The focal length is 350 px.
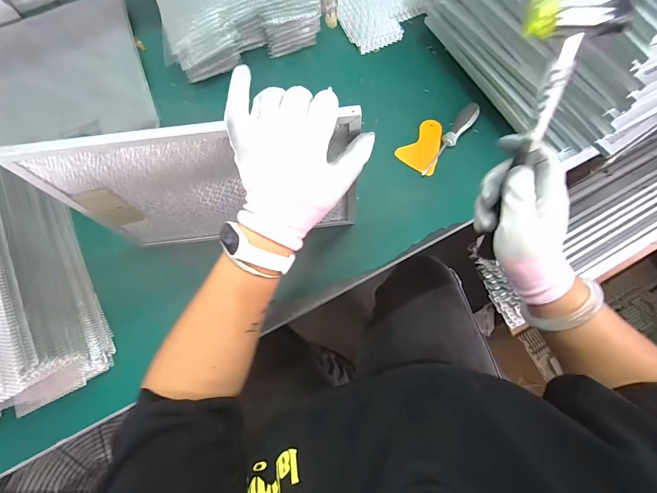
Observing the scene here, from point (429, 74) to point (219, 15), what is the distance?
0.37m

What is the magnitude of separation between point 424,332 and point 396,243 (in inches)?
8.27

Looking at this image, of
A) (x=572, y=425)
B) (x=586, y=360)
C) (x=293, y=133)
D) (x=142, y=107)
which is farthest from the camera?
(x=142, y=107)

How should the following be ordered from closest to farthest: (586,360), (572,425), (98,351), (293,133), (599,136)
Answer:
(572,425)
(293,133)
(586,360)
(599,136)
(98,351)

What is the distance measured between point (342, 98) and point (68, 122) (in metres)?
0.47

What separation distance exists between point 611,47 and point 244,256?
1.426 ft

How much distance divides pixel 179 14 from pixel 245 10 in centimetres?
12.2

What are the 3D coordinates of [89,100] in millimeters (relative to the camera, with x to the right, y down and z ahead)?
(-409, -251, 592)

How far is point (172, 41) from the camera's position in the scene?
55.9 centimetres

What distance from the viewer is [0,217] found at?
1.421 feet

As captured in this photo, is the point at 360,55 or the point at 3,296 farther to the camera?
the point at 360,55

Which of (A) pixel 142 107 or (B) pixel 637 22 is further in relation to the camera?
(A) pixel 142 107

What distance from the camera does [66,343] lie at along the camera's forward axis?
1.438 ft

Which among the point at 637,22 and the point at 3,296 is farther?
the point at 3,296

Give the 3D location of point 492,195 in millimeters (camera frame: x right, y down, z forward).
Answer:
(156, -50, 335)

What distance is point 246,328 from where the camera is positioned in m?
0.35

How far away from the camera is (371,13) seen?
0.67 metres

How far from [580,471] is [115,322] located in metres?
0.64

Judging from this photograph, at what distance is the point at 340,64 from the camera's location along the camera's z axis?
0.66 m

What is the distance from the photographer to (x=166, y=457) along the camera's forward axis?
284 mm

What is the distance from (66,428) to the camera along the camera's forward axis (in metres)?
0.54

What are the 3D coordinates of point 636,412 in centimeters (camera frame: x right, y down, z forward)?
(22.4, 12.0, 26.1)

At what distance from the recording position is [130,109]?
609 millimetres
